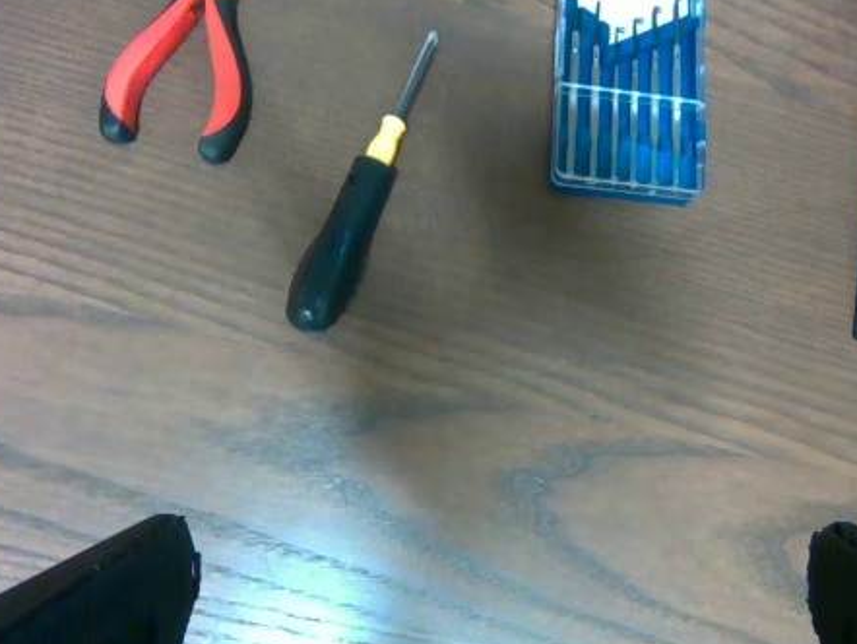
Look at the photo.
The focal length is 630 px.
**how far is the screwdriver at (330, 270) off the gripper centerline, left or right in m? Return JSON. Positive means right.**
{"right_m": -0.070}

**how far is the screwdriver at (330, 270) in front of gripper along the direction its pointing
Use m. Return JSON.**
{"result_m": 0.167}

